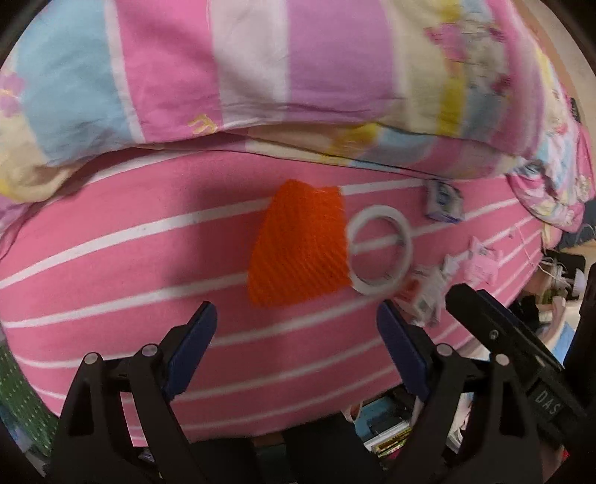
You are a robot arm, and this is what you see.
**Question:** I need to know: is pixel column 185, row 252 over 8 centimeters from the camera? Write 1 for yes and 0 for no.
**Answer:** 1

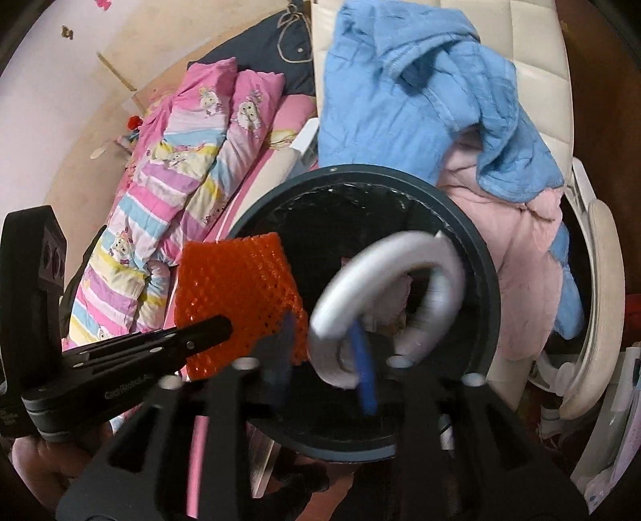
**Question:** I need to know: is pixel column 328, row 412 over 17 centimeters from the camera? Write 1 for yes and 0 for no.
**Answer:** 1

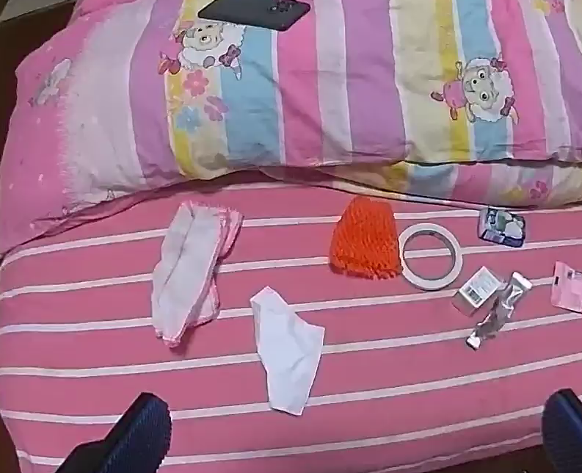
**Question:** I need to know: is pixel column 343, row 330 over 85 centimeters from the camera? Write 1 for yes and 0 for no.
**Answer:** 0

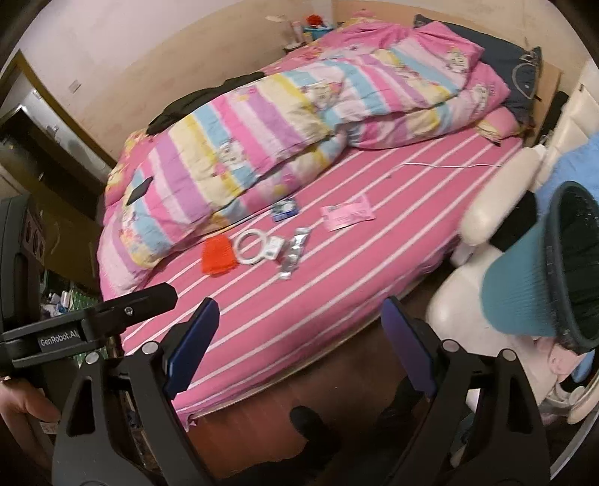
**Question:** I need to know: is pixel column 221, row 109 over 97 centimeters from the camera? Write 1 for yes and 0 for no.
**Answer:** 0

